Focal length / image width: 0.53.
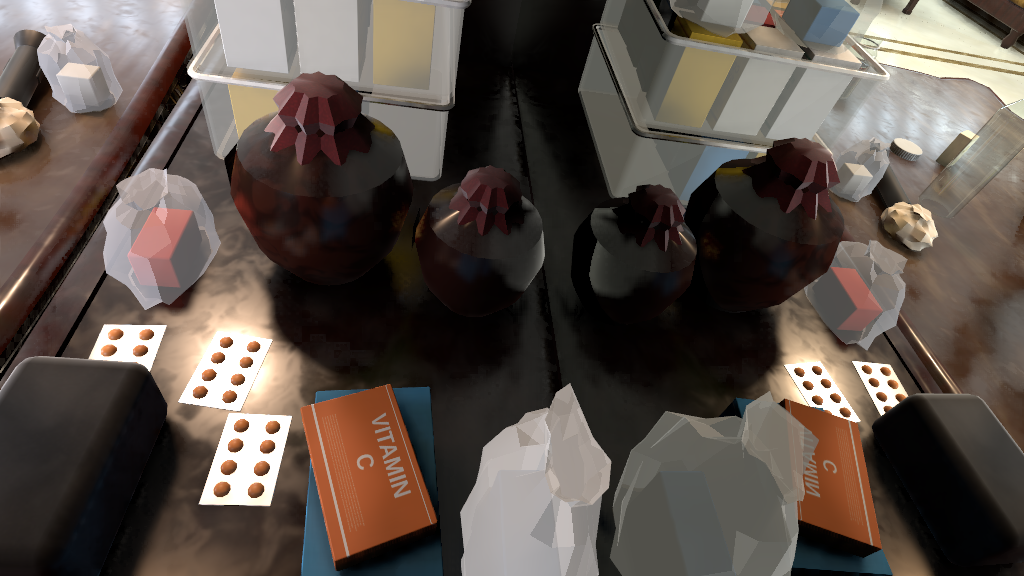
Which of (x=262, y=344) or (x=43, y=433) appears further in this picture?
(x=262, y=344)

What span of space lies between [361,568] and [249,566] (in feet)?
0.391

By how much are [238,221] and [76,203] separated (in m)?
0.189

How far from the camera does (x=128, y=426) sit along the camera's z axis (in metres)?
0.373

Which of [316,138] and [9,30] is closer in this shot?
[316,138]

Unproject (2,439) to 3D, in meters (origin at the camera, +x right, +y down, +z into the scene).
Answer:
(-0.317, 0.094, 0.341)

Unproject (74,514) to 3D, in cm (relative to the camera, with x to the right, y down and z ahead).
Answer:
(-26.0, 13.4, 32.6)

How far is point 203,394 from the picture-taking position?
0.454m

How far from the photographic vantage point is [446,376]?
514mm

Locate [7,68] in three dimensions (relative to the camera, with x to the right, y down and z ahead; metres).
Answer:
(-0.632, -0.275, 0.687)

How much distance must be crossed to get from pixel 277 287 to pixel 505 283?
0.763 feet

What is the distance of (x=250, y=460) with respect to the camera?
42.8 centimetres

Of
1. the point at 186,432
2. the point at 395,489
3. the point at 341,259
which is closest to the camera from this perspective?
the point at 395,489

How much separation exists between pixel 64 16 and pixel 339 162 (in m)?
0.755

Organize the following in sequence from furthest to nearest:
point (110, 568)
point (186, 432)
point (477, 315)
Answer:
1. point (477, 315)
2. point (186, 432)
3. point (110, 568)

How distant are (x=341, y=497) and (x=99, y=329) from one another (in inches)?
12.46

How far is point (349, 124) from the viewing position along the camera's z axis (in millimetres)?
456

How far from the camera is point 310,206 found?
449mm

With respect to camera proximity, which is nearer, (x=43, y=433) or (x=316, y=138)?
(x=43, y=433)

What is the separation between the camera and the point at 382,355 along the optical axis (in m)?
0.516

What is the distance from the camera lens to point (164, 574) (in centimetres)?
36.9

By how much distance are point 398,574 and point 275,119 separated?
364 millimetres

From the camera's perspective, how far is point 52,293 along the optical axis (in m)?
0.570
